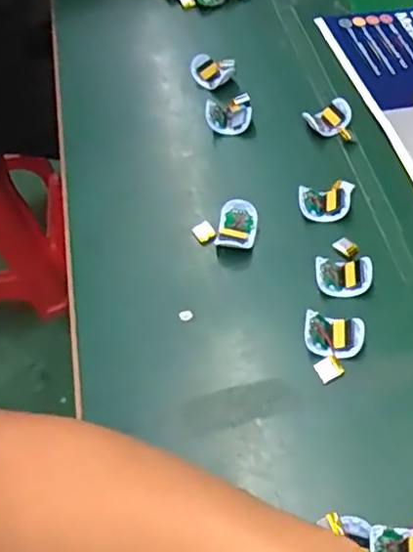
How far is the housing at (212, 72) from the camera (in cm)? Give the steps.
Endpoints: (190, 71), (235, 71)
Real size ≈ 4.6 cm
Apparent size = 235 − 190 = 45 px
Focal length ≈ 610 px
Depth = focal length × real size ÷ apparent size = 610 × 4.6 ÷ 45 = 62.4 cm
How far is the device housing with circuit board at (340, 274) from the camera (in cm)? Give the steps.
Endpoints: (315, 277), (373, 277)
Real size ≈ 4.4 cm
Apparent size = 373 − 315 = 58 px
Depth = focal length × real size ÷ apparent size = 610 × 4.4 ÷ 58 = 46.3 cm
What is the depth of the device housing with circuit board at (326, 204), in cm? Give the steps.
Endpoints: (297, 199), (351, 199)
Real size ≈ 4.6 cm
Apparent size = 351 − 297 = 54 px
Depth = focal length × real size ÷ apparent size = 610 × 4.6 ÷ 54 = 52.0 cm
